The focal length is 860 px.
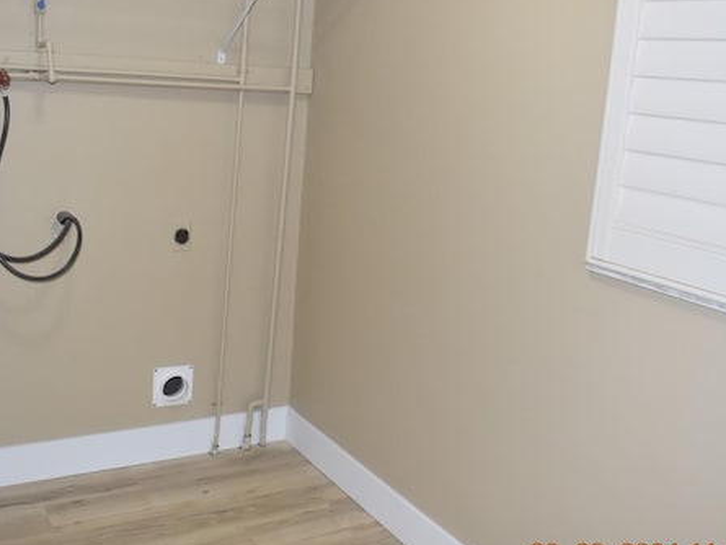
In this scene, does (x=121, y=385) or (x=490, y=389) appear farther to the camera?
(x=121, y=385)

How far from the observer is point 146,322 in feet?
10.0

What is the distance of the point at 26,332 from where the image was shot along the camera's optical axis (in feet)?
9.31

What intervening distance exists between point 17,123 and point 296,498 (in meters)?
1.55

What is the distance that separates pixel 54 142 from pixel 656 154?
1.84 m

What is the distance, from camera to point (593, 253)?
2048mm

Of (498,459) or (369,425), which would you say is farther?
(369,425)

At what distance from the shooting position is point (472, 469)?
98.0 inches

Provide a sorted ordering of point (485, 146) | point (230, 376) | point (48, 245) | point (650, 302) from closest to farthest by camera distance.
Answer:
point (650, 302), point (485, 146), point (48, 245), point (230, 376)

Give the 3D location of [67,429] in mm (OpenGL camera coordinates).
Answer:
(-1032, -550, -2991)

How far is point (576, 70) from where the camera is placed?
207 centimetres

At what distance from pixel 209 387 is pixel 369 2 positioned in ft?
4.96

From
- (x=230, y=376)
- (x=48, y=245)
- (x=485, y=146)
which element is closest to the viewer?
(x=485, y=146)

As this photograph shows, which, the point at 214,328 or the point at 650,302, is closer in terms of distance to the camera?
the point at 650,302

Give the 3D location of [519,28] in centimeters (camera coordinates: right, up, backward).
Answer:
(40, 63, -223)

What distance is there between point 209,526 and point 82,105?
142 cm

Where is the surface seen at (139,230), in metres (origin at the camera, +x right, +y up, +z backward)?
(-0.77, 0.14, -2.95)

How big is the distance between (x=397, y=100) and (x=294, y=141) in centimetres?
60

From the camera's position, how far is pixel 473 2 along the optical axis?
7.80 ft

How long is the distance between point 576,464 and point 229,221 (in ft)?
5.06

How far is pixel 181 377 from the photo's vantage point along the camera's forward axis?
3.18 meters

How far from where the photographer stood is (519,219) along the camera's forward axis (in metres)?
2.27

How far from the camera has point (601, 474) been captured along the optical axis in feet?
6.84
